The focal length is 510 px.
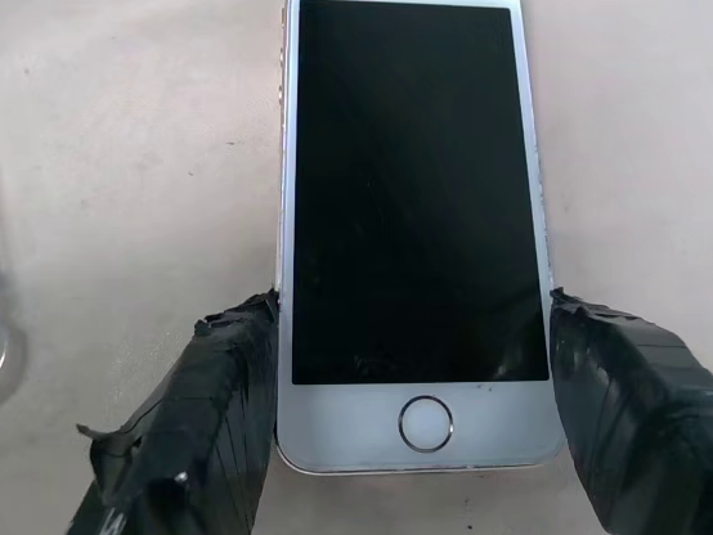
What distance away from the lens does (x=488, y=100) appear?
0.113m

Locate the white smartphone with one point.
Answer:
(409,202)

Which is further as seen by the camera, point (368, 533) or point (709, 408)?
point (368, 533)

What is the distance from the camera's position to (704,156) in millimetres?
121

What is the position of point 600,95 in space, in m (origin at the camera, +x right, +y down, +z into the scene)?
(0.059, -0.042, 0.123)

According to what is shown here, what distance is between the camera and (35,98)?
0.381ft

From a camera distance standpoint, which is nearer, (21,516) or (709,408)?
(709,408)

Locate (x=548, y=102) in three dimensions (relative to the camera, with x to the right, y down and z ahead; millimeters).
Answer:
(46, -40, 121)

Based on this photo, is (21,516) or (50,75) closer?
(21,516)

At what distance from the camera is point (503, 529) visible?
0.096 meters

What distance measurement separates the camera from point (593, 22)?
12.7cm

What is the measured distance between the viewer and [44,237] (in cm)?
10.8

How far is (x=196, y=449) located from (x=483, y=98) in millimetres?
93

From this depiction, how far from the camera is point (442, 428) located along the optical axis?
9.4 centimetres

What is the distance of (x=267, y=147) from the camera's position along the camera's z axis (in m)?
0.115

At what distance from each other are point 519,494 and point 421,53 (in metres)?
0.096

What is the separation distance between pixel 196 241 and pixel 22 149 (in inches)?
1.76
